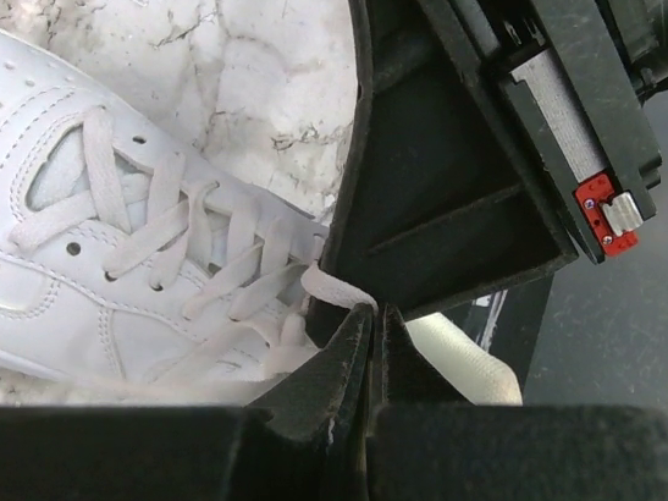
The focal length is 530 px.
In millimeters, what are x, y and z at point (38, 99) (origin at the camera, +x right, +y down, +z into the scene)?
(-87, -45, 169)

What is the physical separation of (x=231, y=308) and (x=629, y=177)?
0.390 ft

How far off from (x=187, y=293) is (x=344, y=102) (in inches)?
7.04

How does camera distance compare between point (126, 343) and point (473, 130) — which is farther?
point (126, 343)

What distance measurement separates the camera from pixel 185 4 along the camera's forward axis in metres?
0.260

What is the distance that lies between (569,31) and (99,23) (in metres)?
0.213

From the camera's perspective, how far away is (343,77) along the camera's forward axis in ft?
1.018

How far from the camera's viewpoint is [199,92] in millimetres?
263

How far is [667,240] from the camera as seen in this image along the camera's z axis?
1.787ft

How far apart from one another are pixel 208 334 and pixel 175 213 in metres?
0.039

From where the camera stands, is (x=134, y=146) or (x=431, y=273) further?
(x=134, y=146)

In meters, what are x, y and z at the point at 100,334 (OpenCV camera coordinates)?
(-0.074, 0.027, 0.180)

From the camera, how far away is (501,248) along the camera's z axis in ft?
0.452

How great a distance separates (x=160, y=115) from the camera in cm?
25.3

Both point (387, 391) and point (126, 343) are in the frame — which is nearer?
point (387, 391)

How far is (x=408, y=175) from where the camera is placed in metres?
0.133

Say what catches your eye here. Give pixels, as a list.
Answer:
- lace (327, 286)

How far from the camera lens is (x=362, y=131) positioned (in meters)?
0.125
